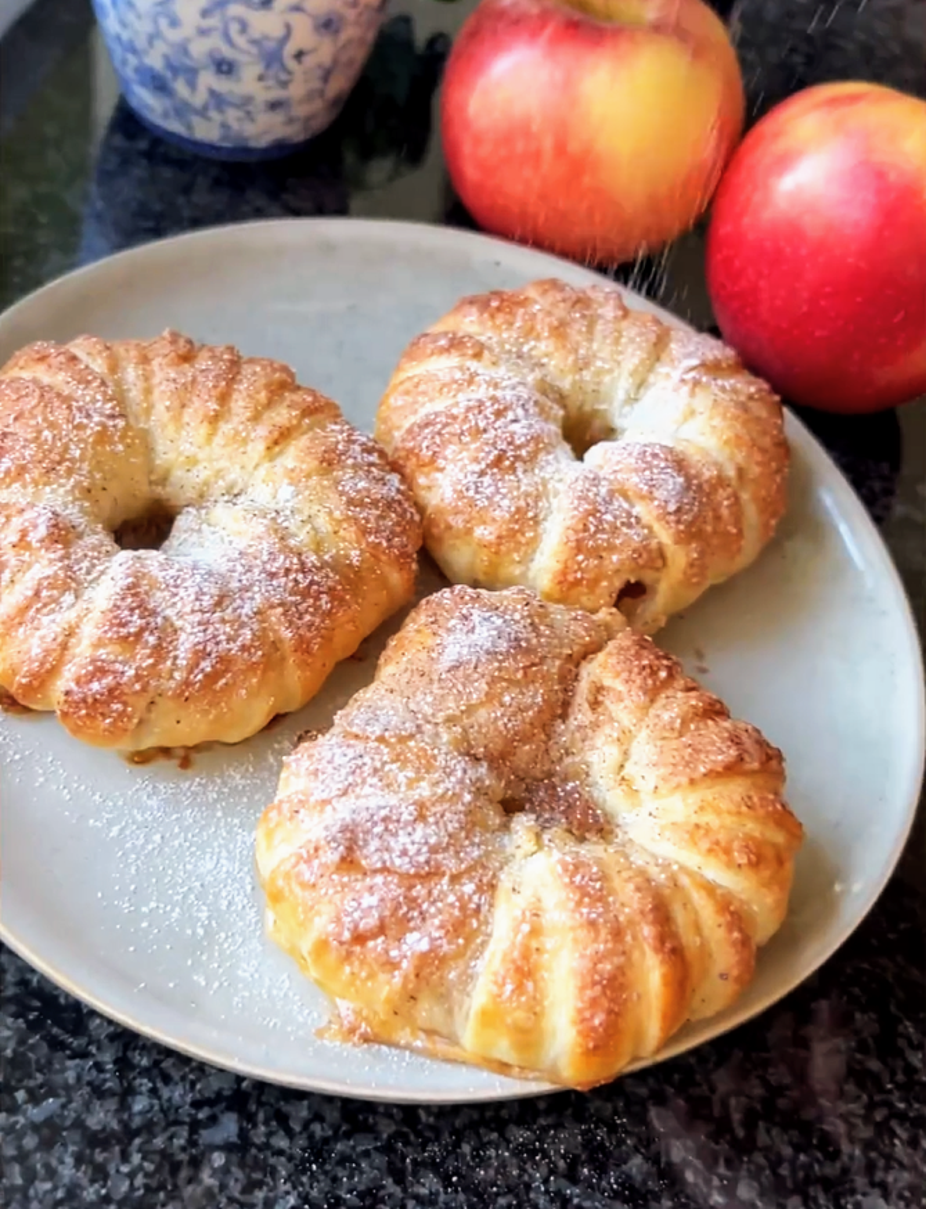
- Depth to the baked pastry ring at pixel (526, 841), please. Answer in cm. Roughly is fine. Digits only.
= 35
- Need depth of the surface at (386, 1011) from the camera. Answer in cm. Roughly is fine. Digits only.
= 33
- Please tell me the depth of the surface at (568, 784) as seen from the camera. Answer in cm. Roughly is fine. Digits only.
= 36
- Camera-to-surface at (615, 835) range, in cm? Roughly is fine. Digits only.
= 35
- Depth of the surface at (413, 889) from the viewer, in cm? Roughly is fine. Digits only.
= 34
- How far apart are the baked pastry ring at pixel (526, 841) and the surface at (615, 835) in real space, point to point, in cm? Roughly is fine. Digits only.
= 2
